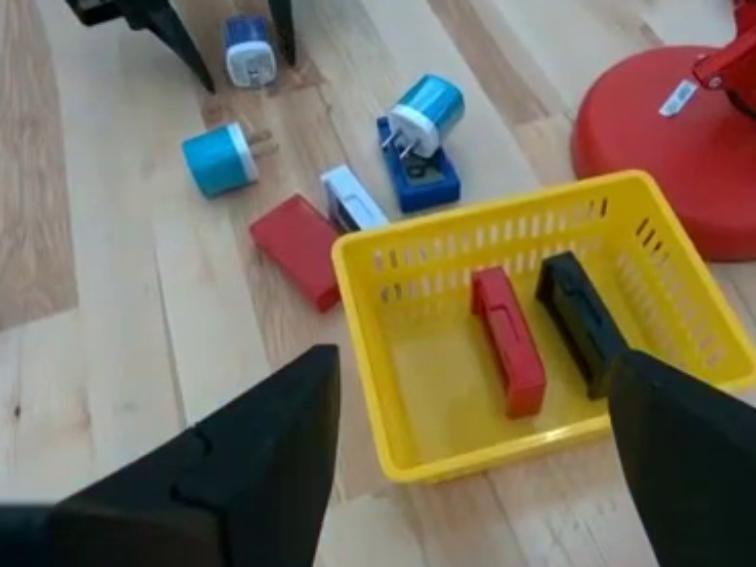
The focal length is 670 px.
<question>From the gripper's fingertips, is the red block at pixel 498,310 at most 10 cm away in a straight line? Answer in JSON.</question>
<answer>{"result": false}</answer>
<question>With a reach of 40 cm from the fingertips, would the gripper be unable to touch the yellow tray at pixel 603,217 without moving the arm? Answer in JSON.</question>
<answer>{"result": false}</answer>
